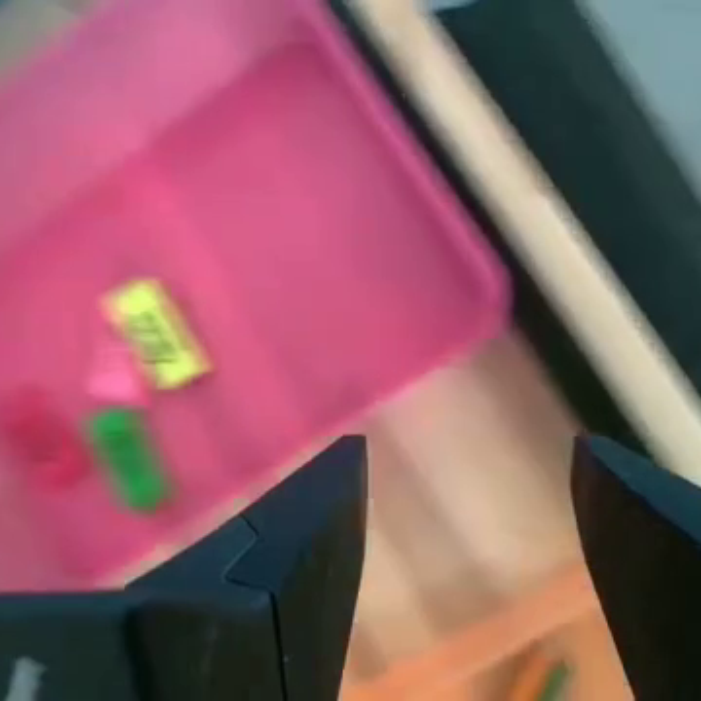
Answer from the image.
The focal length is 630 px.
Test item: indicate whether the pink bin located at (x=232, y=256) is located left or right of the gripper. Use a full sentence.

In this image, the pink bin located at (x=232, y=256) sits on the gripper's left.

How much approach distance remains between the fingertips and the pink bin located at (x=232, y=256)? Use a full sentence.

The forward distance from the fingertips along the gripper's axis to the pink bin located at (x=232, y=256) is 0.191 metres.

